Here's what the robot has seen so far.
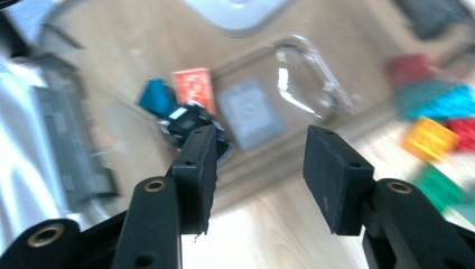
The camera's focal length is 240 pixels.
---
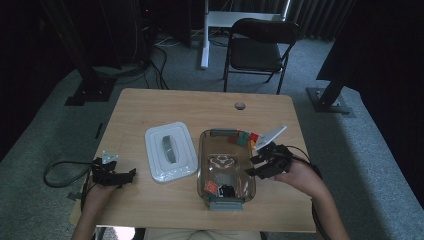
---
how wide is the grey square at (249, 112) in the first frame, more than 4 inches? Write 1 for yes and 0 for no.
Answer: 0
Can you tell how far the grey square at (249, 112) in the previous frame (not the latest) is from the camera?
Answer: Roughly 10.3 inches
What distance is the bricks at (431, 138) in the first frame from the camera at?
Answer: Roughly 8.9 inches
